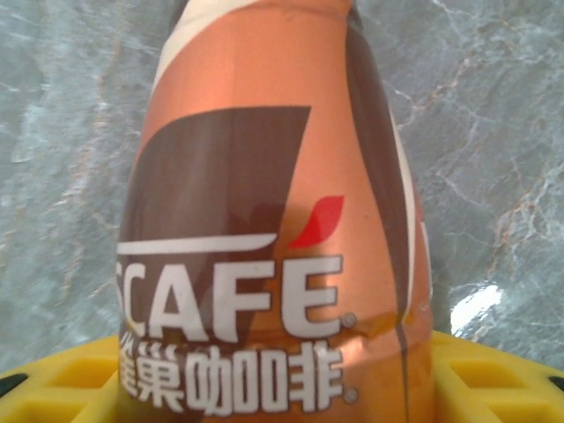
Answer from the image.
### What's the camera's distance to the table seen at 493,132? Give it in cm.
9.1 cm

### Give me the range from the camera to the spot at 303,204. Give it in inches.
2.0 in

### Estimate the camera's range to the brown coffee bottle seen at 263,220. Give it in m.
0.050 m

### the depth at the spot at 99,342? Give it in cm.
7.7 cm

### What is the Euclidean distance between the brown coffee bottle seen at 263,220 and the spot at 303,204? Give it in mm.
6 mm

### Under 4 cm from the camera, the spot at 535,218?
no

